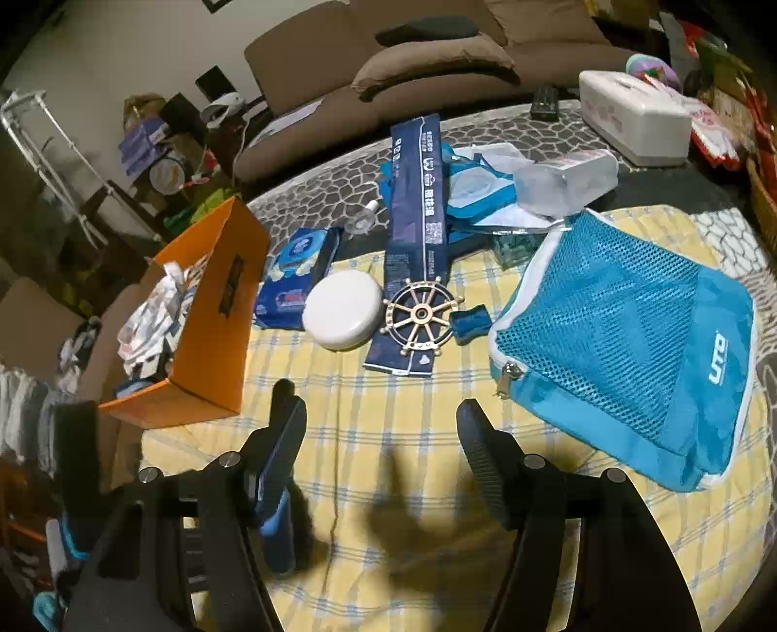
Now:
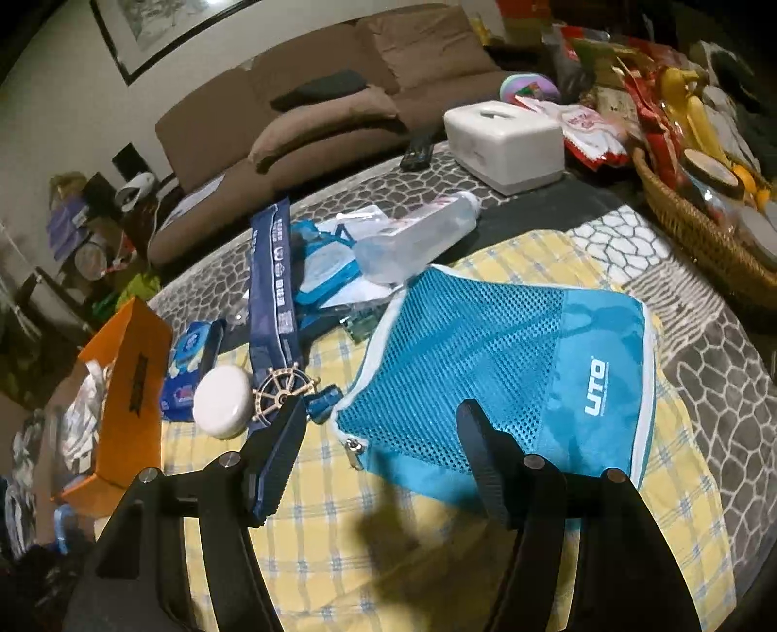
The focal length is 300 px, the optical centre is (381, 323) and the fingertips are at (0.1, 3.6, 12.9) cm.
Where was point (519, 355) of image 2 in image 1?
[661, 313]
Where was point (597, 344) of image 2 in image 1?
[721, 321]
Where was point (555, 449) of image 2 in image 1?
[688, 404]
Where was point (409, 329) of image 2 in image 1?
[566, 264]
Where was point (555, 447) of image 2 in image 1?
[688, 403]
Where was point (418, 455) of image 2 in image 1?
[572, 390]
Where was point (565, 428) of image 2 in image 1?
[695, 388]
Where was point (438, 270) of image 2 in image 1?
[593, 215]
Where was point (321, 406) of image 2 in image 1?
[468, 326]
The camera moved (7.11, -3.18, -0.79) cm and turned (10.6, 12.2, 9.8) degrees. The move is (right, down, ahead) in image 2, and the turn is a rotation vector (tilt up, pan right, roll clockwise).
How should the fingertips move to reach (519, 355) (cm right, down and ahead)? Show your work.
Match in image 1: (661, 313)
Lens distortion: too large to triangulate
Depth ~ 19.6 cm
Right of the camera ~ 9.8 cm
Down from the camera ~ 2.3 cm
From the fingertips = (right, down, depth) - fingertips = (9.8, 2.3, 19.6) - (0.1, 3.6, 12.9) = (9.7, -1.3, 6.7) cm
Is that point where the fingertips would close? no
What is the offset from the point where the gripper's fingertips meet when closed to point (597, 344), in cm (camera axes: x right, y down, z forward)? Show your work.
Match in image 1: (721, 321)
Lens distortion: too large to triangulate
Depth ~ 16.8 cm
Right of the camera ~ 15.0 cm
Down from the camera ~ 1.5 cm
From the fingertips = (right, down, depth) - fingertips = (15.0, 1.5, 16.8) - (0.1, 3.6, 12.9) = (14.9, -2.1, 3.9) cm
Is that point where the fingertips would close? no
